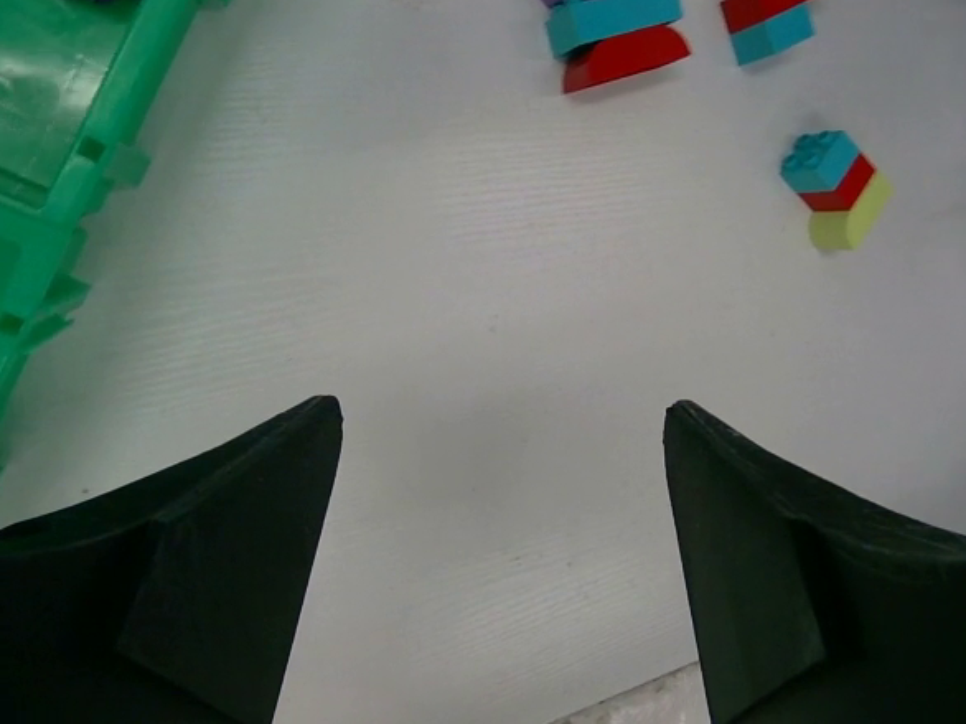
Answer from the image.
<question>Would a block dropped immediately to the image-left of the cyan-blue brick @ column 581, row 22 crowd the space between the cyan-blue brick @ column 581, row 22 and the yellow-green brick @ column 841, row 230?</question>
<answer>no</answer>
<question>To push the yellow-green brick @ column 841, row 230 off the nearer of the photo's left and right edges, which side of it do I poke, left or right?</question>
<answer>left</answer>
<question>In a Cartesian frame with y pointing up over the image, would subtracting the y of the yellow-green brick @ column 841, row 230 from the y of the cyan-blue brick @ column 581, row 22 give a negative or positive number?</question>
<answer>positive</answer>
